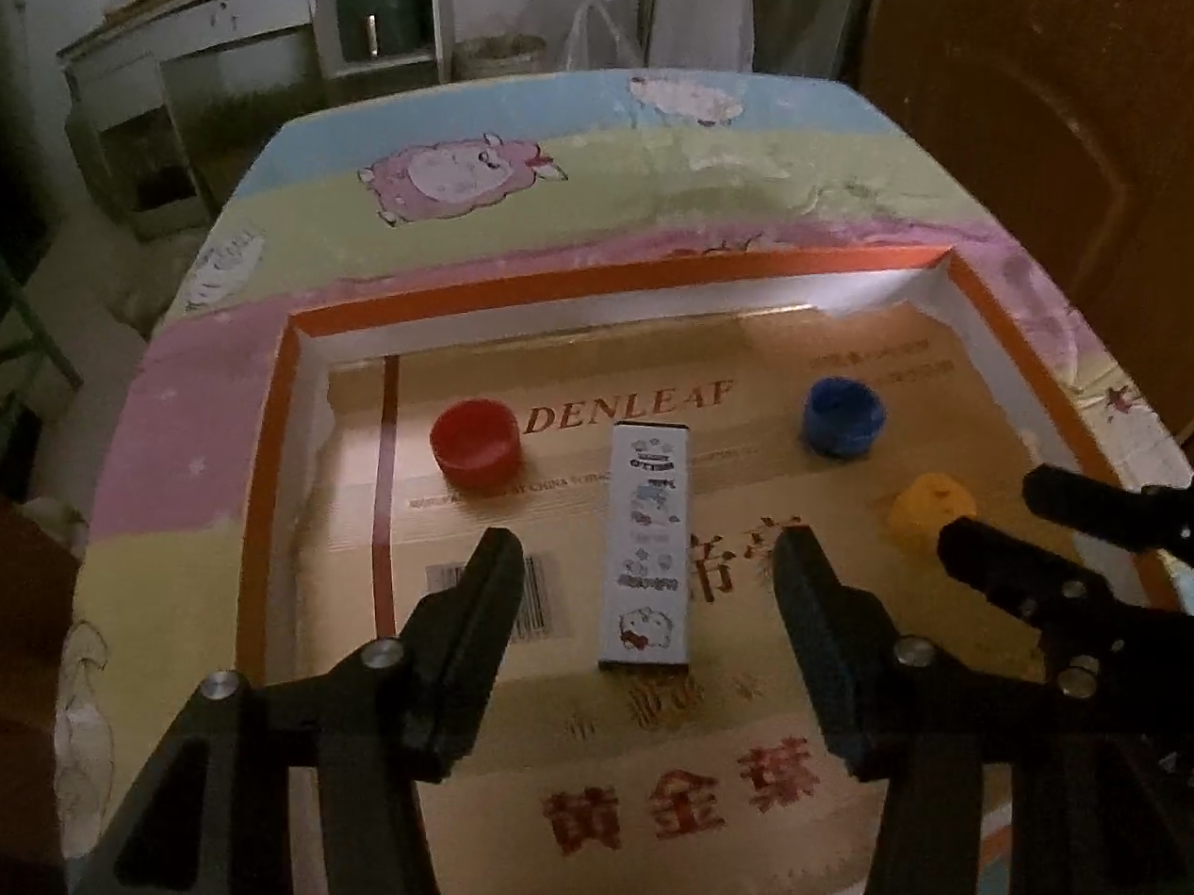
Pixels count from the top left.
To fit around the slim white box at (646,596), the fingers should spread 23 millimeters.
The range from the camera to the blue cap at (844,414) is 200 millimeters.
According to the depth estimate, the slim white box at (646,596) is 153 millimeters from the camera.
